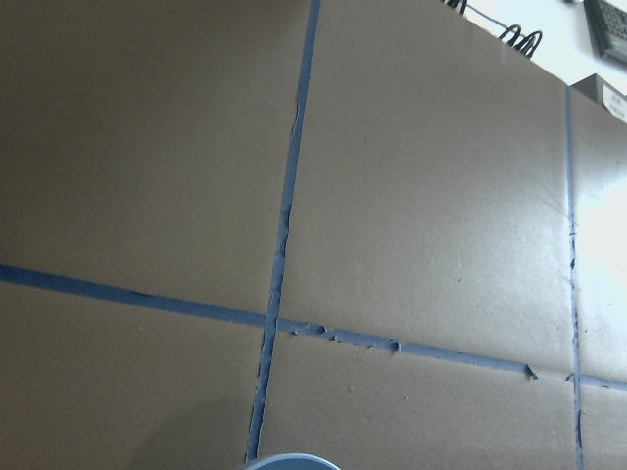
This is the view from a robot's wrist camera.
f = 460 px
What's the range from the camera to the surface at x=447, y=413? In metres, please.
about 0.422 m

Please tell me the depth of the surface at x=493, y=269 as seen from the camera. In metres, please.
about 0.495 m

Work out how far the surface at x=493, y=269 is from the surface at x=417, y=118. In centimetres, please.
about 18.2 cm

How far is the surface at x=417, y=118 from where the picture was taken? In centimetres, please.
about 48.4 cm

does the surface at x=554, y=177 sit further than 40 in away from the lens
nope

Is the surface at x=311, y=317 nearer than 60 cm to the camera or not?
yep

